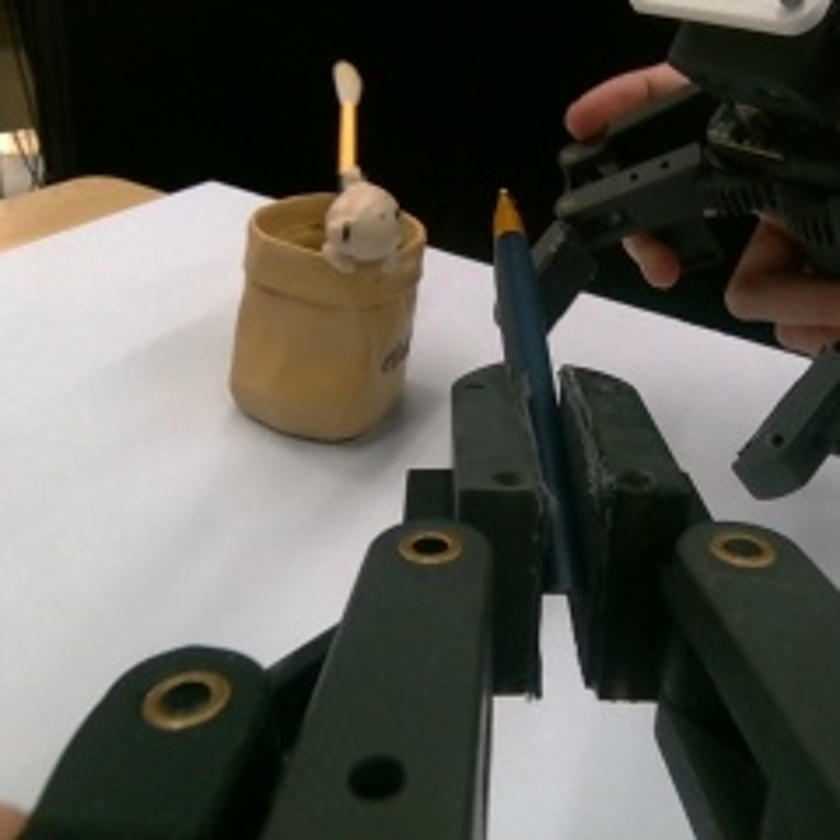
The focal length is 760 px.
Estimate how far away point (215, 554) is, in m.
0.249
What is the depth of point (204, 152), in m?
1.314
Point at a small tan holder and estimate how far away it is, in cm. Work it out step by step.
Location: (323, 320)
Edges: (241, 305), (411, 329)
Size in the image = √((411 − 241)² + (329 − 305)²) = 172 px
Actual size ≈ 6.6 cm
Depth = focal length × actual size / size in the image = 760 × 6.6 / 172 = 29.2 cm
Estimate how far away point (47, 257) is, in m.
0.405
